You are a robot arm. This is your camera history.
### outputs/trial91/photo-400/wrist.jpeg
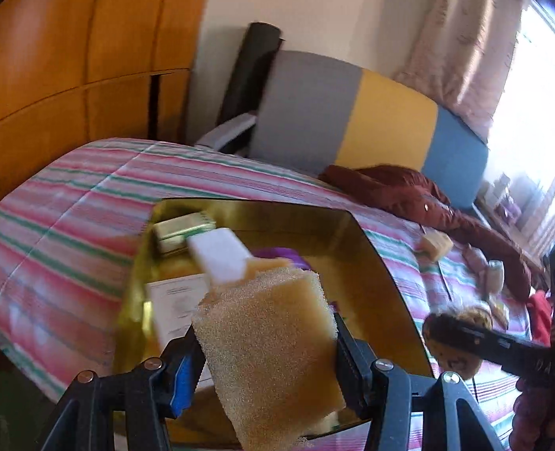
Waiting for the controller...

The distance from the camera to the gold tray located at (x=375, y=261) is 28.7 cm.
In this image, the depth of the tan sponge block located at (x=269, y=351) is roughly 8.7 cm.
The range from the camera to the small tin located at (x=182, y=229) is 28.1 cm.
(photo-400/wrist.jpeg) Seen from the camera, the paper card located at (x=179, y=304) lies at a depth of 17.1 cm.
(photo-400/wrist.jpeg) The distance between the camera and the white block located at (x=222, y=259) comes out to 26.5 cm.
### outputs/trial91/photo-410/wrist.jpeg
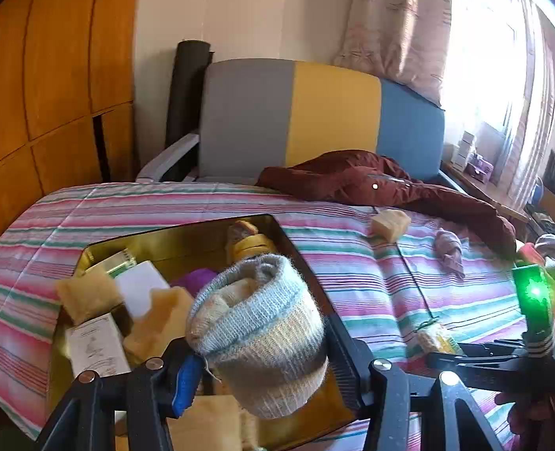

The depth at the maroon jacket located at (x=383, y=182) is 49.3 cm.
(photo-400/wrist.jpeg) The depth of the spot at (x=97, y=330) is 17.8 cm.
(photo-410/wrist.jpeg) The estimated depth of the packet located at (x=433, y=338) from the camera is 21.1 cm.
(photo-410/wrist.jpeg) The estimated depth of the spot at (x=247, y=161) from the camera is 100.2 cm.
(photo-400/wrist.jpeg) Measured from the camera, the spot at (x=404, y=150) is 92.1 cm away.
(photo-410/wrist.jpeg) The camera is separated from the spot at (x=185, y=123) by 100.1 cm.
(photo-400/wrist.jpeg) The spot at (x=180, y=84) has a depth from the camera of 106.5 cm.
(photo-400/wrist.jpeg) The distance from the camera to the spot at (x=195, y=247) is 27.2 cm.
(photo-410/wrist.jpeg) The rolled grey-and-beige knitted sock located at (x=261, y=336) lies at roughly 8.1 cm from the camera.
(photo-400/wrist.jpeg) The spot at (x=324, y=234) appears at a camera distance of 37.6 cm.
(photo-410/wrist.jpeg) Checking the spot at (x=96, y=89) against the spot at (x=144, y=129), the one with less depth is the spot at (x=96, y=89).
